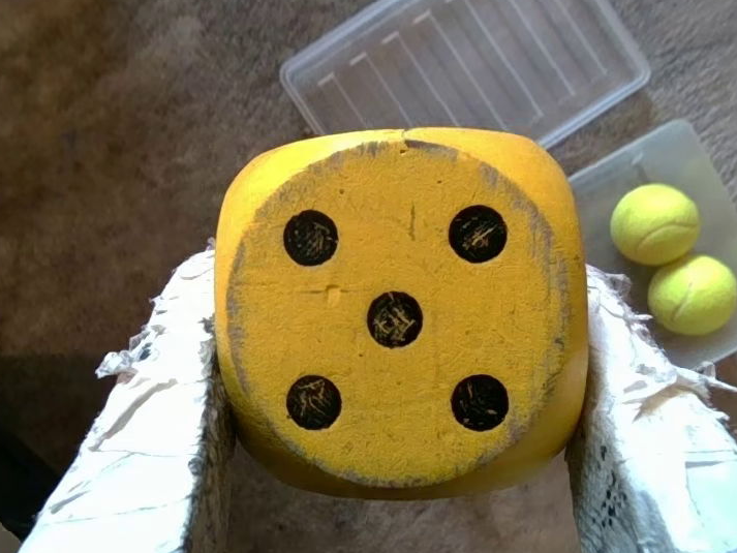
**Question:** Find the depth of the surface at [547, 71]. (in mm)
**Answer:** Approximately 590 millimetres.

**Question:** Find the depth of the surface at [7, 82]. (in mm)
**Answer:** Approximately 579 millimetres.

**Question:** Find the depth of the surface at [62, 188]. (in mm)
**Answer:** Approximately 577 millimetres.

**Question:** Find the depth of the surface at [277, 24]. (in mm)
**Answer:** Approximately 589 millimetres.

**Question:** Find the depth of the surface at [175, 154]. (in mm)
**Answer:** Approximately 582 millimetres.

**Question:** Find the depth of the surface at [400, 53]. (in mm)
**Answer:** Approximately 588 millimetres.

